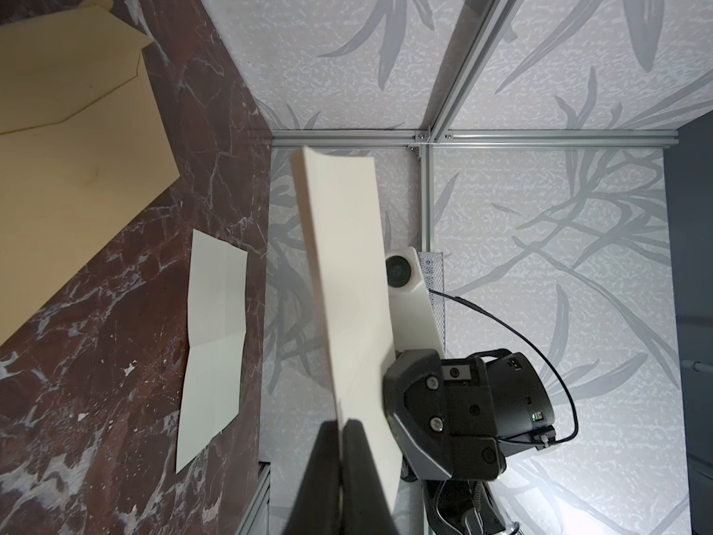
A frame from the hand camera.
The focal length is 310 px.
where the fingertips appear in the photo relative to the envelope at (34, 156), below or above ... Below
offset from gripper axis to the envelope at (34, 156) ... Left by 7.3 inches; up by 2.1 inches
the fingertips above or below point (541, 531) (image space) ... Above
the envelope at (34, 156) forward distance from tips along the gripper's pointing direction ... 5.2 inches
